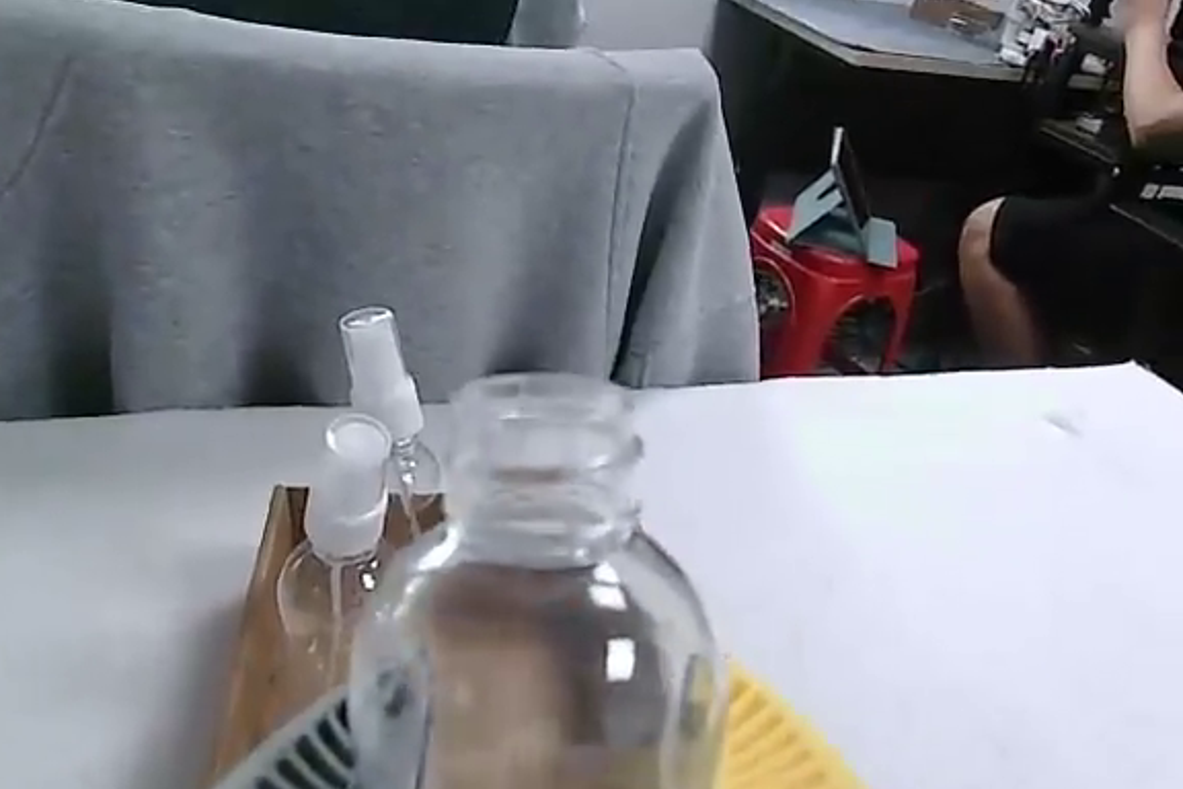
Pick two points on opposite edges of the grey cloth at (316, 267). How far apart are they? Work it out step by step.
Physical size: about 18.9 cm
Opposite edges: (316, 33), (316, 403)
Size in the image = 403 - 33 = 370 px
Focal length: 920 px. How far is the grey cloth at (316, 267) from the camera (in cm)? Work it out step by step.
Depth = focal length * physical size / size in the image = 920 * 18.9 / 370 = 47.0 cm
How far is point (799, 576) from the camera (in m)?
0.454
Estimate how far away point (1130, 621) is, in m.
0.461
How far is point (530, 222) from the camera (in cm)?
49.6
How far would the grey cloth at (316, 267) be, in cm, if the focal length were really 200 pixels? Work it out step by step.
Depth = focal length * physical size / size in the image = 200 * 18.9 / 370 = 10.2 cm
